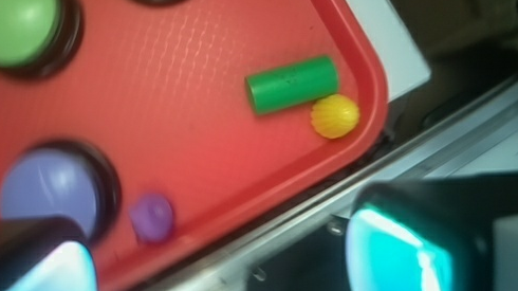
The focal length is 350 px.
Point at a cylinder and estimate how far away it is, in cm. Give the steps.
Position in the image: (285, 87)
Opposite edges: (249, 97), (336, 72)
Apparent size = sqrt((336 - 249)^2 + (97 - 72)^2) = 91 px
True size: about 6.5 cm
Distance from the camera = focal length * true size / apparent size = 350 * 6.5 / 91 = 25.0 cm
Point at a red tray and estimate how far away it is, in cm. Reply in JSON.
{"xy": [151, 88], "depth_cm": 27.3}
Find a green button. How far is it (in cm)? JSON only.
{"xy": [13, 5], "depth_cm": 25.1}
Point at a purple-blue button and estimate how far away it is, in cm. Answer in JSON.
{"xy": [51, 182], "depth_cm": 24.1}
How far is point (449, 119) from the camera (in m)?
0.260
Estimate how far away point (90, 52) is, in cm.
27.7
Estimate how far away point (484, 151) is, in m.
0.254
